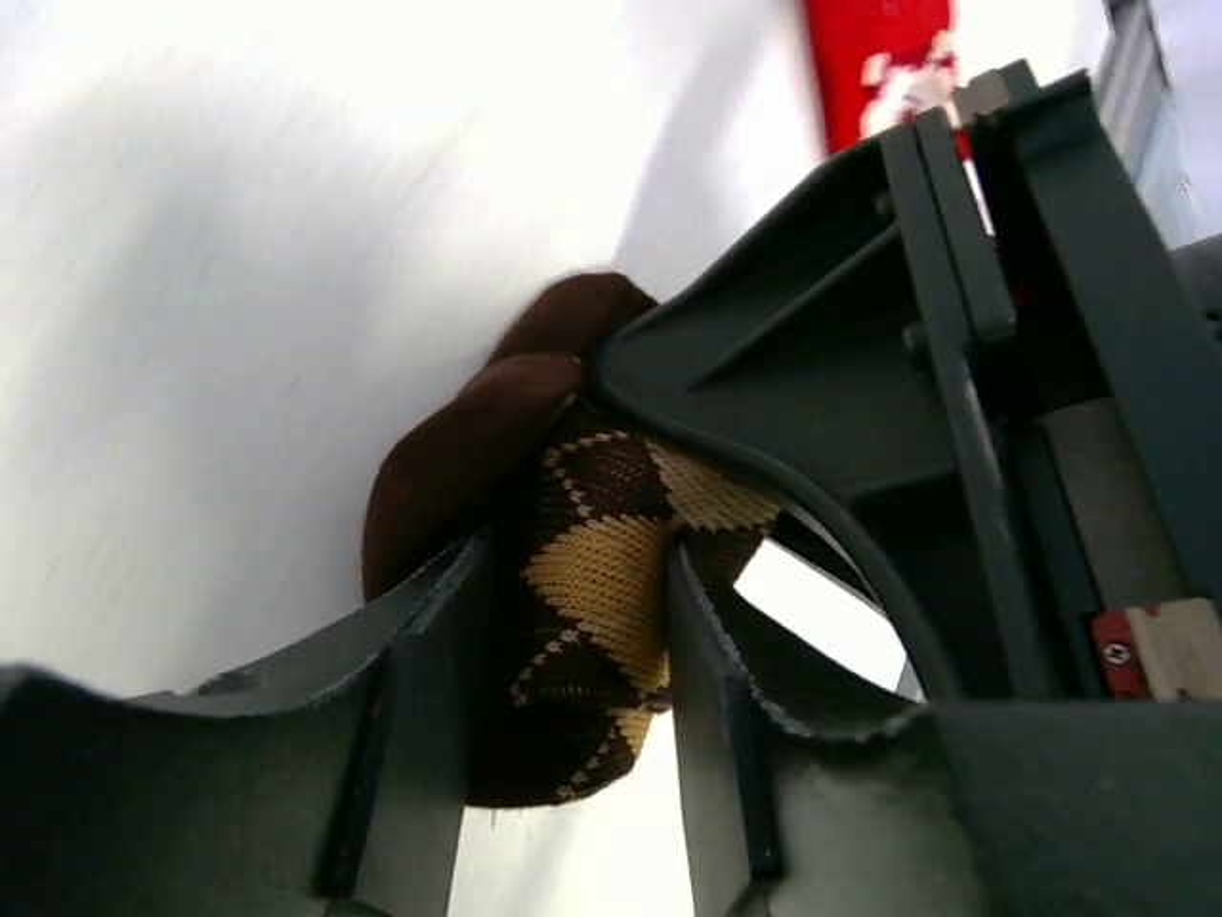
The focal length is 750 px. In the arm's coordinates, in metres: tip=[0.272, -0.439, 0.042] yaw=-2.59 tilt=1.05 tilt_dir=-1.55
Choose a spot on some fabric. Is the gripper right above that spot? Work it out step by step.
Fabric: pixel (583, 497)
Where the gripper would land: (578, 552)
Offset right in the image ≈ -0.007 m
Offset up in the image ≈ 0.013 m
Image right, in the arm's axes = (cos(yaw), sin(yaw)) = (cos(-2.59), sin(-2.59)) = (-0.852, -0.524)
Image up, in the arm's axes = (-sin(yaw), cos(yaw)) = (0.524, -0.852)
Move = offset right × image right + offset up × image up = -0.007 × (-0.852, -0.524) + 0.013 × (0.524, -0.852) = (0.013, -0.007) m
Goal = tip + move = (0.272, -0.439) + (0.013, -0.007) = (0.285, -0.446) m
Distance to move = √(0.013² + (-0.007)²) = 0.015 m
Lined up (within 0.02 m)? 0.015 < 0.02, so yes
